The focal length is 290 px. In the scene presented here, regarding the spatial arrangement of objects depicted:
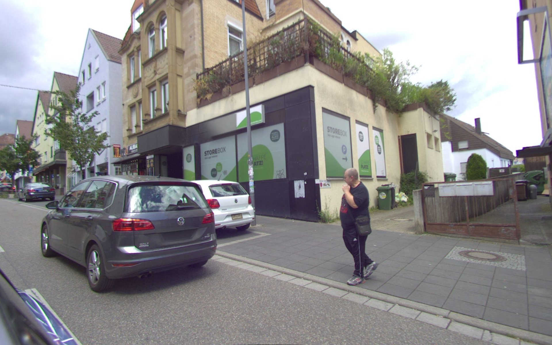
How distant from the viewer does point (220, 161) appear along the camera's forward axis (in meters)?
13.1

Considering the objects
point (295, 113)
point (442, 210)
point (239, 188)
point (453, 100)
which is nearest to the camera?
point (239, 188)

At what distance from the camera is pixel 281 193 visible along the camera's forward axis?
419 inches

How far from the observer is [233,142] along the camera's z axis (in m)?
12.5

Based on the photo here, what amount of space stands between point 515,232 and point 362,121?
25.5 ft

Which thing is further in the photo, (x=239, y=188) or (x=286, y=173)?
(x=286, y=173)

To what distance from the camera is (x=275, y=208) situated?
1086cm

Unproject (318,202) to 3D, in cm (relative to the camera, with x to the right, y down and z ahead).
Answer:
(158, 100, 960)

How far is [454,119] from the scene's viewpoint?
40633 mm

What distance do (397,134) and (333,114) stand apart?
25.4 feet

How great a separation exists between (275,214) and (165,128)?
24.8ft

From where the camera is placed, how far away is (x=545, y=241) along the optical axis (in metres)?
6.70

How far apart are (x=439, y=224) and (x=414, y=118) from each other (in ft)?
36.1

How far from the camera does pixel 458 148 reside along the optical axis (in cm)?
3567

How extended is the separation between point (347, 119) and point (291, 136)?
310 centimetres

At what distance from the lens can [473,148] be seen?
1354 inches

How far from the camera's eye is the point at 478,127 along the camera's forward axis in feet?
131

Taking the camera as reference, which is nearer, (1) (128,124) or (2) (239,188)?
(2) (239,188)

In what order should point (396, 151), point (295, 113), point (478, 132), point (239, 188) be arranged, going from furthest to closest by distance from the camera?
point (478, 132)
point (396, 151)
point (295, 113)
point (239, 188)

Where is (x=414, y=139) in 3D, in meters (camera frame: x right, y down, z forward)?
(8.40, -1.81, 16.90)

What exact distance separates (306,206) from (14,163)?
1414 inches

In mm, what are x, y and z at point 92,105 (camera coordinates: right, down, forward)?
(-16600, -5943, 26496)

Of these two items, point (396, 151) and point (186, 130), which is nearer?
point (186, 130)
